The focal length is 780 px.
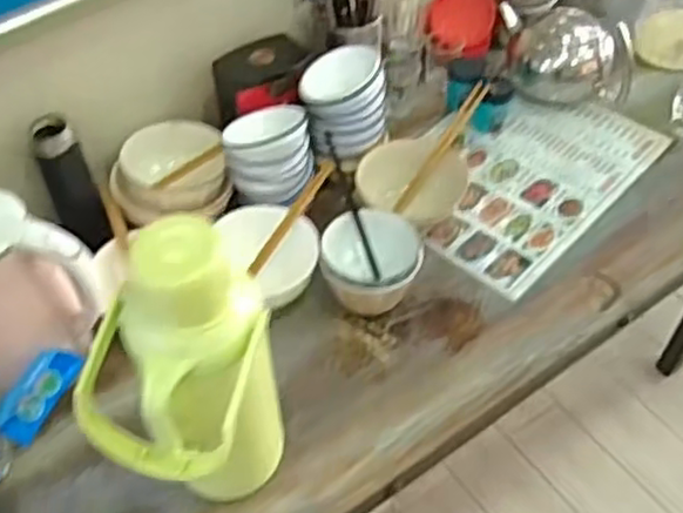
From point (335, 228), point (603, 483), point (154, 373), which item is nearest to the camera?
point (154, 373)

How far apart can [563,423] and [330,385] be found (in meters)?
0.99

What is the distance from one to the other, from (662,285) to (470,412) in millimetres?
337

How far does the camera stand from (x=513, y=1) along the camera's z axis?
1.36m

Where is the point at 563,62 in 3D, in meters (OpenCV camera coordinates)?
(0.351, -0.308, 1.295)

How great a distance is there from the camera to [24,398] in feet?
2.91

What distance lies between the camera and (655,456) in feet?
6.19

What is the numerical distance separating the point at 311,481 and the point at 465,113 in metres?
0.57

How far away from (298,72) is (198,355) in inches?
22.23

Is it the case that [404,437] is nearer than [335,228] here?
Yes

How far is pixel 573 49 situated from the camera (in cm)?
128.4

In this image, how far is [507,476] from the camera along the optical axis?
1.74 m

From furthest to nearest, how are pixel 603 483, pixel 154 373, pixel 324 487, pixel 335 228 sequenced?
1. pixel 603 483
2. pixel 335 228
3. pixel 324 487
4. pixel 154 373

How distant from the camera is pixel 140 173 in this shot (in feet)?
3.68

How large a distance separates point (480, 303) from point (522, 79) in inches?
17.15

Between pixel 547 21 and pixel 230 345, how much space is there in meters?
0.89

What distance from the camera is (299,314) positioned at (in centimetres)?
105.2

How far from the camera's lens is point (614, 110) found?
52.19 inches

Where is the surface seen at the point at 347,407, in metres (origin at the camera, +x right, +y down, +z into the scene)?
(0.005, 0.190, 0.972)

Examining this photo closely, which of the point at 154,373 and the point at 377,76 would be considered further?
the point at 377,76

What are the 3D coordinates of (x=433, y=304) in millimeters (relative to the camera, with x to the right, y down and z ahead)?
(121, 66, 1068)

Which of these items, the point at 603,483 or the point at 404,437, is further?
the point at 603,483

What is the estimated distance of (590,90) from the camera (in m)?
1.31
